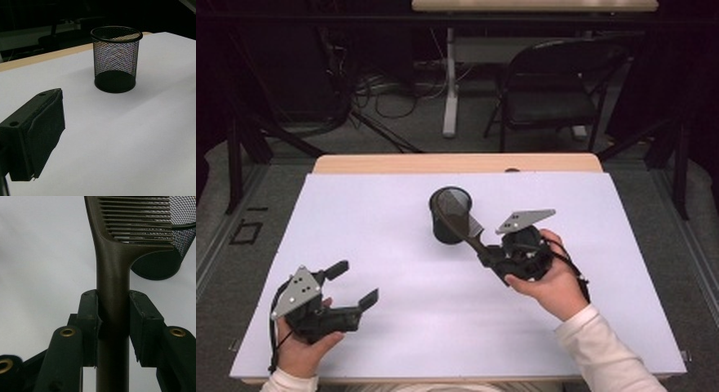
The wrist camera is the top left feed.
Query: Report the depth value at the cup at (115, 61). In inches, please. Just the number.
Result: 11.5
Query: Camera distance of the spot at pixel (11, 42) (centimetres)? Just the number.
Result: 157.6
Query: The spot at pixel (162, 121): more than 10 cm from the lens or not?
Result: Yes.
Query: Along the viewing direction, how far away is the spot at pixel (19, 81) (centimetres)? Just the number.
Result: 37.5
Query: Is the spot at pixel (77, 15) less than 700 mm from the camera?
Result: No.
